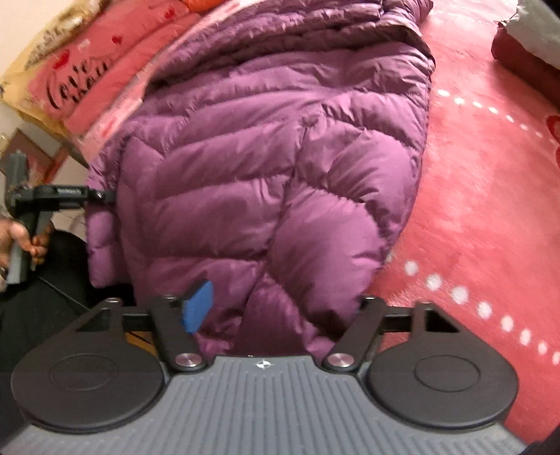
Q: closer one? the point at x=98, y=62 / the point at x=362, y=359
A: The point at x=362, y=359
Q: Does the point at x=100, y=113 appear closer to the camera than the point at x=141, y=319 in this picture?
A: No
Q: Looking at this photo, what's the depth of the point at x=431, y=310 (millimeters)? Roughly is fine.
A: Approx. 85mm
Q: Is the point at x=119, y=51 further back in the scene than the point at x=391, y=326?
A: Yes
